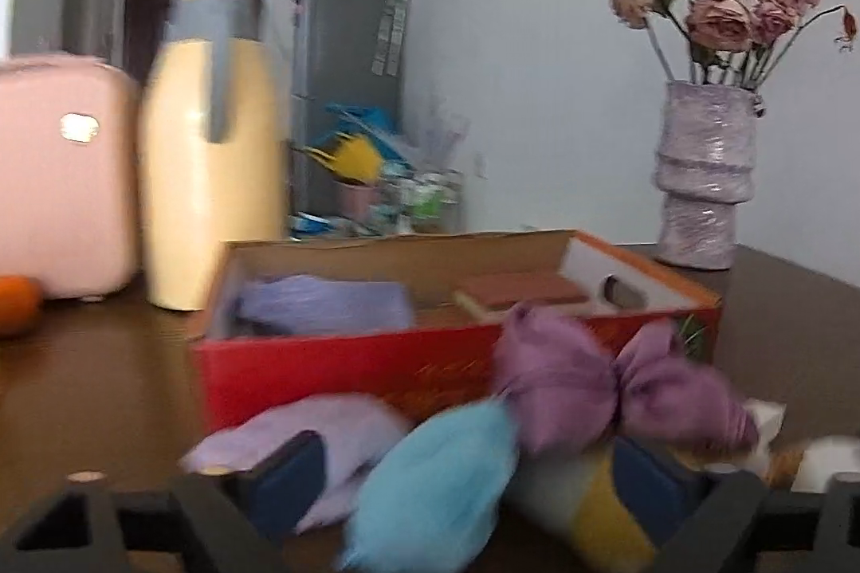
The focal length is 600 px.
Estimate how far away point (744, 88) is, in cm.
64.9
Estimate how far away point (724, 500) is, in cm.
8.7
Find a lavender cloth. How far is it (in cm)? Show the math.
Pixel: (565, 391)
Edges: (494, 380), (720, 373)
Size in pixels = sqrt((720 - 494)^2 + (380 - 373)^2) = 226 px
True size ≈ 9.1 cm
Distance = focal length * true size / size in pixels = 600 * 9.1 / 226 = 24.2 cm
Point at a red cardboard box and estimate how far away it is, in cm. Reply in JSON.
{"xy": [437, 366], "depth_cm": 31.2}
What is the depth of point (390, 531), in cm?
19.8
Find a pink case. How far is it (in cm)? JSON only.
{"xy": [7, 168], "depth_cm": 41.6}
